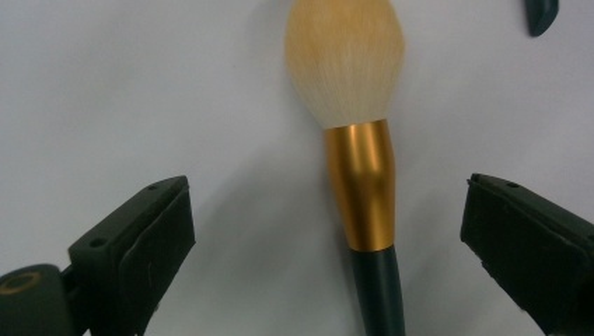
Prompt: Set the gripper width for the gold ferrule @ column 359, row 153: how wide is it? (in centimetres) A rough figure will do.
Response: 2 centimetres

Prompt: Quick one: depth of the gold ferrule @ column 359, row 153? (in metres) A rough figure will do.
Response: 0.10 metres

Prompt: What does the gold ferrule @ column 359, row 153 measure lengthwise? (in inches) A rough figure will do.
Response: 2 inches

